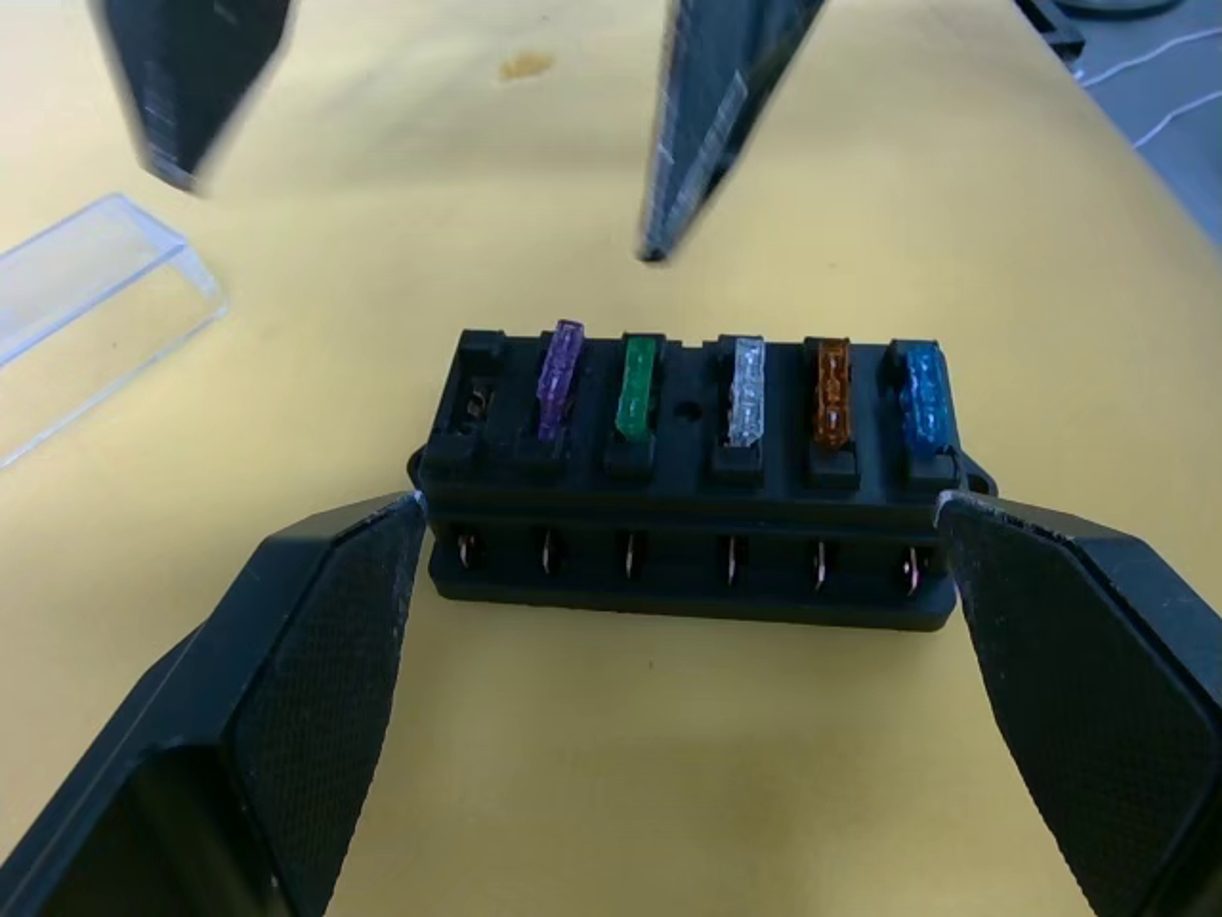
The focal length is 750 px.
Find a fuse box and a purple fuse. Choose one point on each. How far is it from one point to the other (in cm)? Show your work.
Fuse box: at (753, 478), depth ≈ 11.9 cm
Purple fuse: at (569, 333), depth ≈ 13.5 cm
Offset in the image plane ≈ 3.9 cm
Depth offset = 13.5 − 11.9 = 1.6 cm
Straight-line distance = √(offset in the image plane² + depth offset²) = √(3.9² + 1.6²) = 4.2 cm
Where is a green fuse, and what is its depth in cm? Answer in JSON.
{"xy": [638, 362], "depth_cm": 12.9}
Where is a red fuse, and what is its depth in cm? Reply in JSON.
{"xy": [833, 415], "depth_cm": 12.0}
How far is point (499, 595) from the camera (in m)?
0.138
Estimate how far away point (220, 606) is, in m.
0.067
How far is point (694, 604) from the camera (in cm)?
13.2
